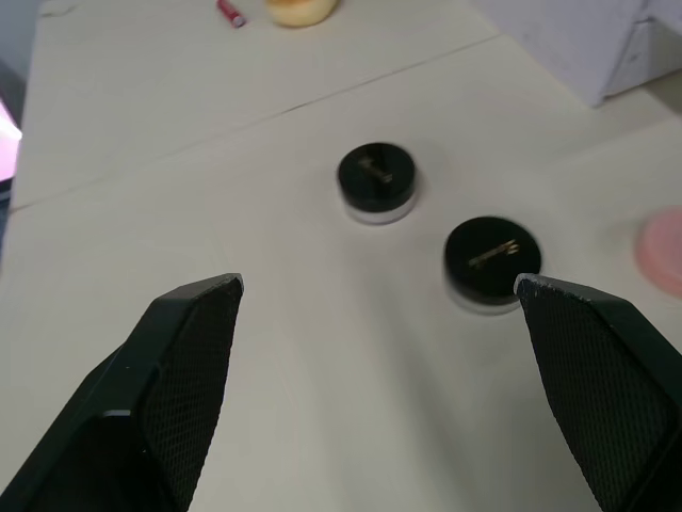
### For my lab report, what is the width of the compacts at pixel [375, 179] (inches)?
around 2.0 inches

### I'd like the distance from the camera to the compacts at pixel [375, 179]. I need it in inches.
around 10.7 inches

